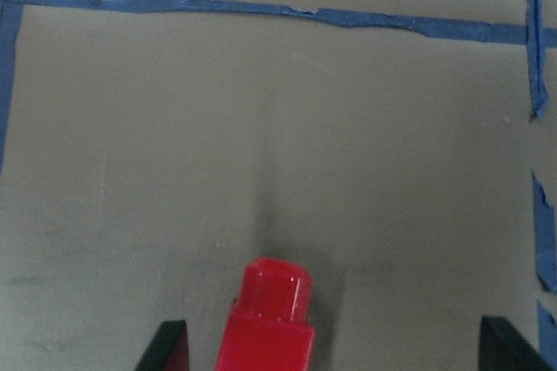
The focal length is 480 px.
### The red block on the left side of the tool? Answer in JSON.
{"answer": true}

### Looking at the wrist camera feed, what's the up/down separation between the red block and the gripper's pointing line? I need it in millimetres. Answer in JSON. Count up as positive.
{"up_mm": -15}

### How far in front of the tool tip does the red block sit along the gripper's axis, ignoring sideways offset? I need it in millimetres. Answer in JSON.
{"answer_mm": 6}

